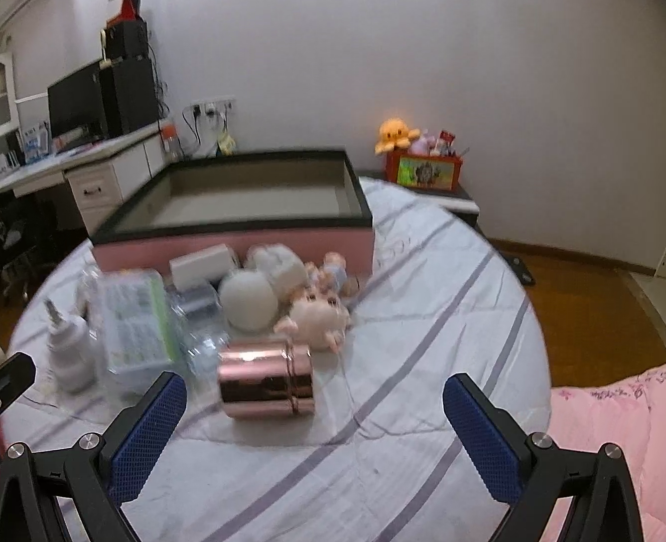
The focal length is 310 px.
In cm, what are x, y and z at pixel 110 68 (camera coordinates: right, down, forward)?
(-91.9, -89.4, 83.6)

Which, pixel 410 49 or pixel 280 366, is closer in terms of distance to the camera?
pixel 280 366

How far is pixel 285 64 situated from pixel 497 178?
3.969 feet

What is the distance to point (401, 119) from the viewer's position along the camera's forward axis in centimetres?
131.6

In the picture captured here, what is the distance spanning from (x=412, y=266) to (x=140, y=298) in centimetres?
23.9

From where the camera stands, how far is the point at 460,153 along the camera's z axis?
1386 millimetres

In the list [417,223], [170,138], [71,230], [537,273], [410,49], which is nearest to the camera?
[417,223]

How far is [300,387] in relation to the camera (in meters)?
0.155

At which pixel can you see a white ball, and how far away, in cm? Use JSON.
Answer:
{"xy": [249, 304], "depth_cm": 21.4}

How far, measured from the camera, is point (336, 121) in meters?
1.342

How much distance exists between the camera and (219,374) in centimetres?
15.0

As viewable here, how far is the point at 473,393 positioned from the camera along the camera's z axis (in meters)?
0.090

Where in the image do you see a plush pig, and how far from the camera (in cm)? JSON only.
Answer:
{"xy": [319, 318], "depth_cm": 20.3}

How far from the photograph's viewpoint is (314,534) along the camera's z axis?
110 millimetres

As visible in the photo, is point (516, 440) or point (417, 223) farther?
point (417, 223)

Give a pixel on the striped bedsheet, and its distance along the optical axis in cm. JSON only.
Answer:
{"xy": [408, 345], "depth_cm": 21.4}

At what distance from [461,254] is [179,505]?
33.2 centimetres

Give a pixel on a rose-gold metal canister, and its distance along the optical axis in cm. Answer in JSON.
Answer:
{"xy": [266, 378], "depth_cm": 15.2}

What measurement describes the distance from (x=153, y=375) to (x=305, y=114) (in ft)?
4.662

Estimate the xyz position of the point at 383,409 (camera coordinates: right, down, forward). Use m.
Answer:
(0.032, 0.084, 0.173)

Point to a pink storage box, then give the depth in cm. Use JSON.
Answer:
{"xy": [239, 211], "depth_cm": 38.1}

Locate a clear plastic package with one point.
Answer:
(135, 321)

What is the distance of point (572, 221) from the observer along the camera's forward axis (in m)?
1.516
